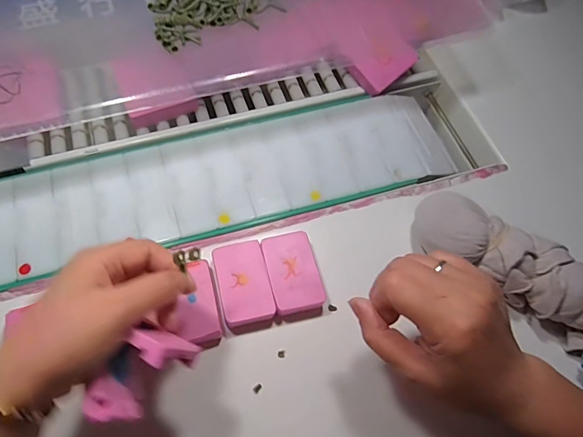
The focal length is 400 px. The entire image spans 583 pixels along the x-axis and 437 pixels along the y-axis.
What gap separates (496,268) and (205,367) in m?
0.26

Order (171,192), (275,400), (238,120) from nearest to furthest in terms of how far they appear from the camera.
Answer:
(275,400) < (171,192) < (238,120)

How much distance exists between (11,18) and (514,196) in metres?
0.87

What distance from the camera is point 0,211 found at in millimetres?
362

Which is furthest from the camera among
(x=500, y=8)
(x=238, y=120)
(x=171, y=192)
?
(x=500, y=8)

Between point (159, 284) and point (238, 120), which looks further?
point (238, 120)

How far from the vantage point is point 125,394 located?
0.23 metres

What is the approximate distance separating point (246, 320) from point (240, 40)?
318 mm

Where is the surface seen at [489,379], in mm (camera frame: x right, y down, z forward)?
(119, 98, 256)

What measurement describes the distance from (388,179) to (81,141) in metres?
0.34

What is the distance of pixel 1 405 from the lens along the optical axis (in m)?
0.18

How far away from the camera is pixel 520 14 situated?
2.059ft

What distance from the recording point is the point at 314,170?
423mm

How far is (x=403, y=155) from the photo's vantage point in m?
0.45

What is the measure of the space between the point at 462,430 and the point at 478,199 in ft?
2.08

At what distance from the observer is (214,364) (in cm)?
33.4

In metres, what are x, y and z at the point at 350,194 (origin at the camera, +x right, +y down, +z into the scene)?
(0.060, -0.025, 0.421)

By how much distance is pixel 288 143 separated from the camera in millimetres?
434

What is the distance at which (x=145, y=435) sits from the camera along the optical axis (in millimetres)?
347

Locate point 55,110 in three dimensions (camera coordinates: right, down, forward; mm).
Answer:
(-269, -123, 423)

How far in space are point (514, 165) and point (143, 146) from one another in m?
0.70

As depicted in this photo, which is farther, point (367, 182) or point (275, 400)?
point (367, 182)

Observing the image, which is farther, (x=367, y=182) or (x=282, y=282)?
(x=367, y=182)
